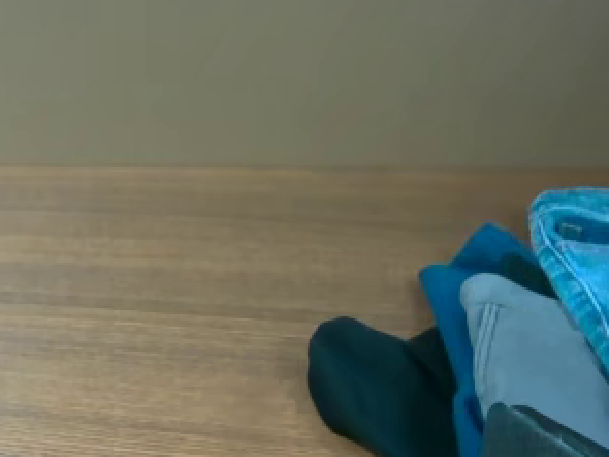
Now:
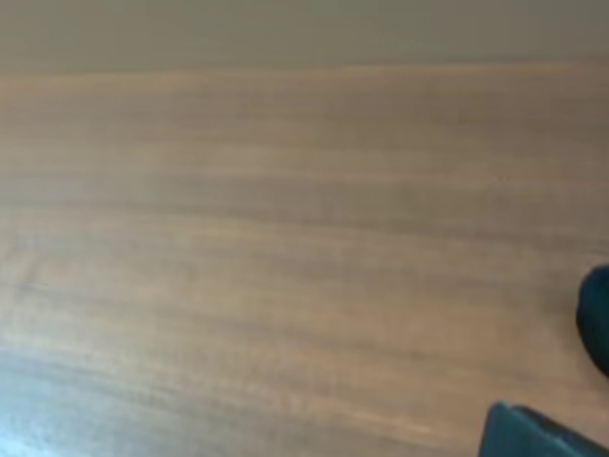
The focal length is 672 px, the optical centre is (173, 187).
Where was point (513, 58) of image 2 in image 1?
[259, 164]
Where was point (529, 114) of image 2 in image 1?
[272, 209]
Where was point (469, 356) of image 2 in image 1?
[207, 424]
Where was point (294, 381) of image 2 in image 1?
out of view
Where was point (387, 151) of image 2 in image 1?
[141, 238]
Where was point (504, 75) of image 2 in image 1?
[252, 177]
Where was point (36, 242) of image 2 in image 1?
out of view
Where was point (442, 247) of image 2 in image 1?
[188, 322]
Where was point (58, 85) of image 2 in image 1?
out of view
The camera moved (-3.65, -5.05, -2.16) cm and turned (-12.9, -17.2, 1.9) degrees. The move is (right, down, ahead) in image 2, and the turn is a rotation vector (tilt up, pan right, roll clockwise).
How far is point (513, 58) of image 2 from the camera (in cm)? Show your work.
Same point in image 1: (259, 164)
Lens distortion: small
Without the rotation = (259, 164) rotated by (12.9, 17.2, -1.9) degrees = (484, -9)
Shift in y = -9 − 58 = -67 px
Pixels from centre = -9 − 187 = -196 px
Depth = (focal length × move down − pixels from centre × move ahead) ÷ shift = (672 × (-5.05) − (-196) × (-2.16)) ÷ (-67) = (-3393.6 − 423.36) ÷ (-67) = -3816.96 ÷ (-67) = 57.0 cm
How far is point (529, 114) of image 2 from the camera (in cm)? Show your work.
Same point in image 1: (272, 209)
Lens distortion: small
Without the rotation = (272, 209) rotated by (12.9, 17.2, -1.9) degrees = (498, 42)
Shift in y = 42 − 114 = -72 px
Pixels from centre = 42 − 187 = -145 px
Depth = (focal length × move down − pixels from centre × move ahead) ÷ shift = (672 × (-5.05) − (-145) × (-2.16)) ÷ (-72) = (-3393.6 − 313.2) ÷ (-72) = -3706.8 ÷ (-72) = 51.5 cm
